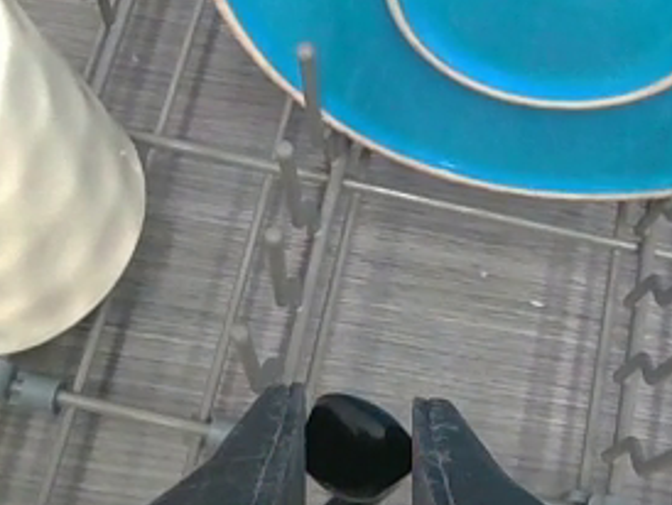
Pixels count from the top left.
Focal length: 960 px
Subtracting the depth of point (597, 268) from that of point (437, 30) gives -103 mm.
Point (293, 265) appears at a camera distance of 340 mm.
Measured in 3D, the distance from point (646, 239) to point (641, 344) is 48 mm.
